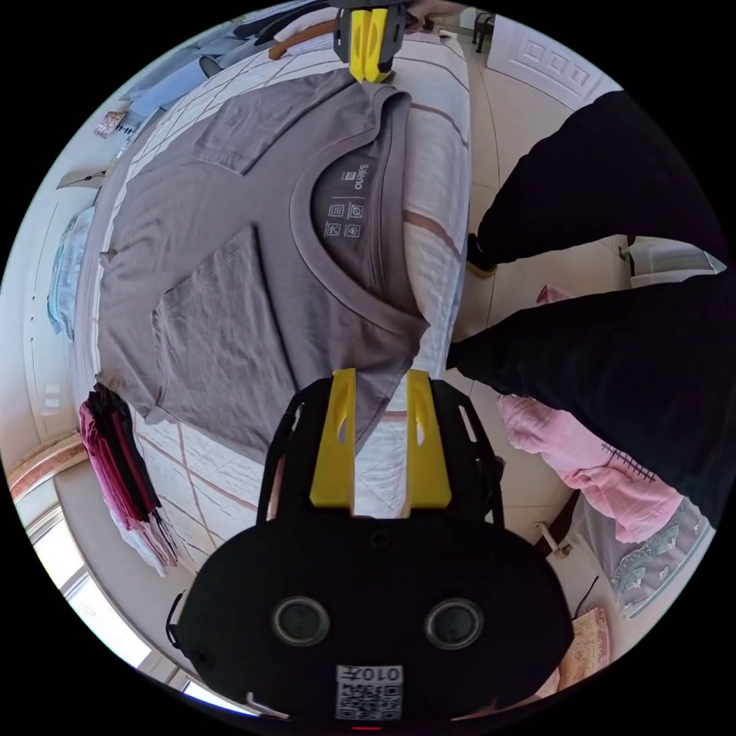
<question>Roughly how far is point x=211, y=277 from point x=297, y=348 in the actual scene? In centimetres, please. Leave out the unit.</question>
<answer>16.6</answer>
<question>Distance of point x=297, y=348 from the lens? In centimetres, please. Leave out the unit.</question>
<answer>22.0</answer>
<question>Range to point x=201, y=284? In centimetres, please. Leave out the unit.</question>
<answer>22.3</answer>
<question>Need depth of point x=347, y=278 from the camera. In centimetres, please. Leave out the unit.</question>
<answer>20.1</answer>
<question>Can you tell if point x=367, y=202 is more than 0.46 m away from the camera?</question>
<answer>No.</answer>
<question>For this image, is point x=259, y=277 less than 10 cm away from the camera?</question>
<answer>No.</answer>
